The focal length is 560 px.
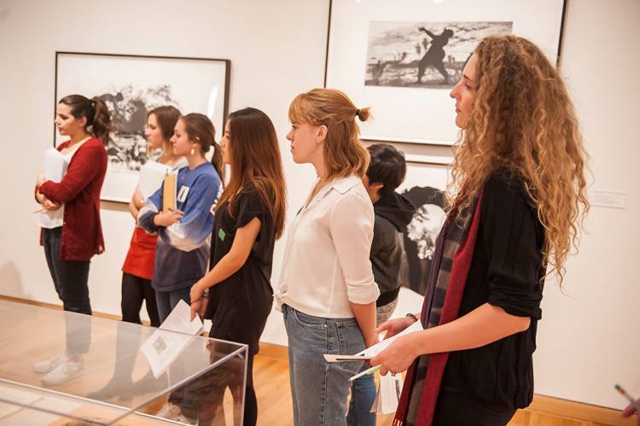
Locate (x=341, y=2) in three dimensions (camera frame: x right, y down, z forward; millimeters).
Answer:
(149, -1439, 3814)

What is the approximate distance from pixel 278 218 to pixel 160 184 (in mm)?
889

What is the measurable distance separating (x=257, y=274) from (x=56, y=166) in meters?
1.77

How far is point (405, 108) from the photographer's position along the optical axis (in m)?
3.73

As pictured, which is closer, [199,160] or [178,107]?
[199,160]

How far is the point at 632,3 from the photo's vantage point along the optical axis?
131 inches

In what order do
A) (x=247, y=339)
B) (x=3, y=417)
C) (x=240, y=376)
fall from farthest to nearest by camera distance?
(x=247, y=339), (x=240, y=376), (x=3, y=417)

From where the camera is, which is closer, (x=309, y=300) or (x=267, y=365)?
(x=309, y=300)

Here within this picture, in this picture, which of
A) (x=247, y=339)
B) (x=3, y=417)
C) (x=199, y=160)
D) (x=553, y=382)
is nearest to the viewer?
(x=3, y=417)

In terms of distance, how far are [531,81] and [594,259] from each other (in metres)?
2.69

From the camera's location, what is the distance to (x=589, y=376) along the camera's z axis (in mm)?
3510

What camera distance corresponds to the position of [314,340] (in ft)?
5.85

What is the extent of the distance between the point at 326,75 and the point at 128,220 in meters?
2.04

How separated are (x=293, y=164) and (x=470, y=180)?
2.87 metres

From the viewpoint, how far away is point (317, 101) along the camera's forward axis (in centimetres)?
186

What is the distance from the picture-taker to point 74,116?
3.46m

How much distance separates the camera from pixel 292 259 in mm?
1845

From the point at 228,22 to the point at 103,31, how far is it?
1115 millimetres

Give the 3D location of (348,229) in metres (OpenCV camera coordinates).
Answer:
(0.09, 0.05, 1.73)

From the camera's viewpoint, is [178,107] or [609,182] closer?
[609,182]

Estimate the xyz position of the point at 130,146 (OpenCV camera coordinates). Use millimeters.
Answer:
(-1533, -537, 4492)

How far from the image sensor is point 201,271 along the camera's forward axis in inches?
117

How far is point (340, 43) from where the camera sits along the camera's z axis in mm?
3824
